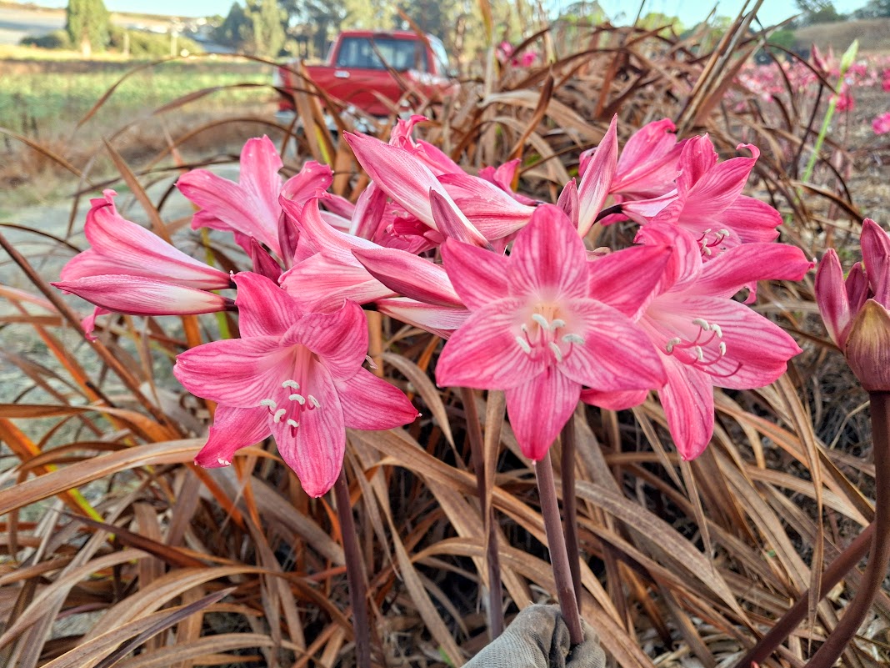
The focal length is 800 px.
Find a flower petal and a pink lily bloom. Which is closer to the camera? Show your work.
Flower petal: at (144, 296), depth ≈ 35.9 cm
Pink lily bloom: at (539, 329), depth ≈ 31.7 cm
Depths: 31.7 < 35.9
Closer to the camera: pink lily bloom
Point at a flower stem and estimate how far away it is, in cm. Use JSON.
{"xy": [487, 521], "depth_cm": 45.9}
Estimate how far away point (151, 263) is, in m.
0.389
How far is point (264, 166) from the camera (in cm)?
42.5
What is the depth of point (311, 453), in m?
0.366
